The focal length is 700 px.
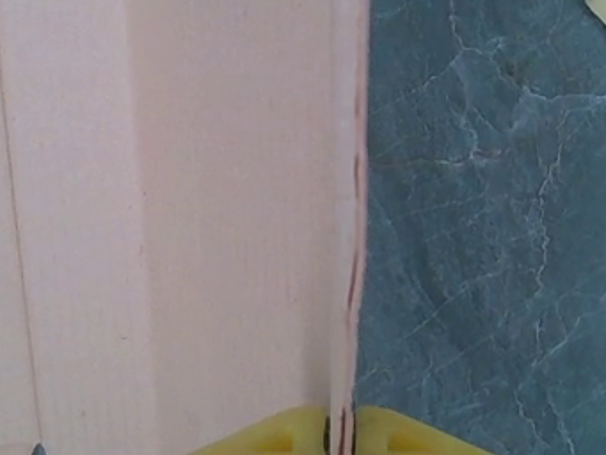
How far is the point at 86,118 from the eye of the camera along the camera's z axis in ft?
0.609

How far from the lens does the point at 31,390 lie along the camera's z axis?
20.5 centimetres

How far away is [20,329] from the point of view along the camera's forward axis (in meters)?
0.200

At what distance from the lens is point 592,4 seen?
0.639 ft

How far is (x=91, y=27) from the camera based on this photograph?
0.180 m

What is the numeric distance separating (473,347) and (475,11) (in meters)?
0.105

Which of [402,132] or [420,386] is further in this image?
[420,386]

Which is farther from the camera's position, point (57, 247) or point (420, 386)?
point (420, 386)

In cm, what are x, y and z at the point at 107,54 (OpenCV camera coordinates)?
(-5.1, -4.5, 18.2)

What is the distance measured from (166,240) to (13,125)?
5.1 centimetres

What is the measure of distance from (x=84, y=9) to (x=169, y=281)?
7.3 centimetres

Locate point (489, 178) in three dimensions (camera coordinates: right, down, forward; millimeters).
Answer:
(57, -15, 209)

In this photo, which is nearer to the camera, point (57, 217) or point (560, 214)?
point (57, 217)

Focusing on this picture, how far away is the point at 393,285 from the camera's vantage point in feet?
0.705

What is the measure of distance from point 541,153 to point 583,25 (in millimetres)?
40

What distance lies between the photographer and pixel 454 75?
20.0 cm

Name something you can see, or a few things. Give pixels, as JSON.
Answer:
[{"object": "pink side wall", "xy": [343, 118]}]

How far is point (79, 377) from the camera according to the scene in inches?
8.01
